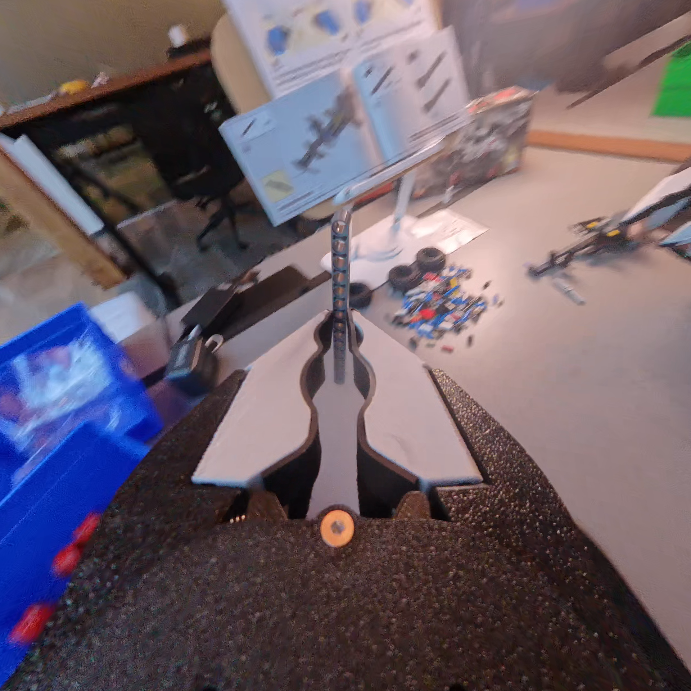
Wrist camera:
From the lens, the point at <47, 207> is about 178 cm away.
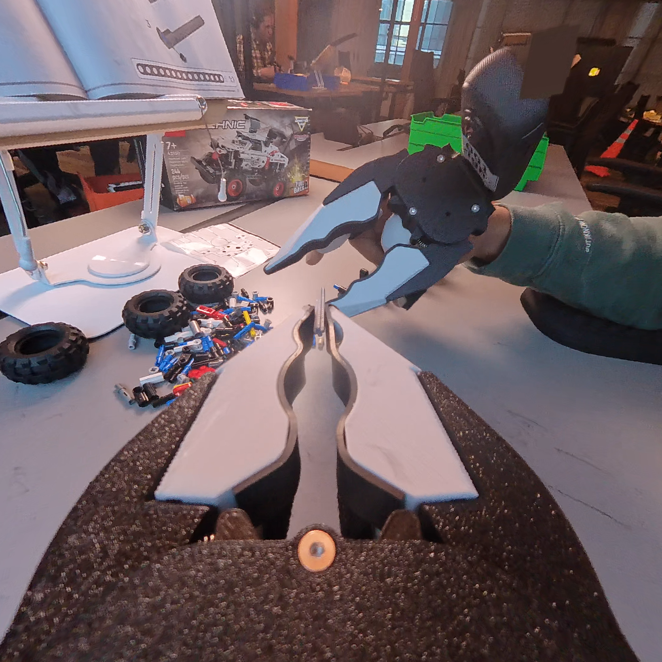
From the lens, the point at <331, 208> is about 24 cm away.
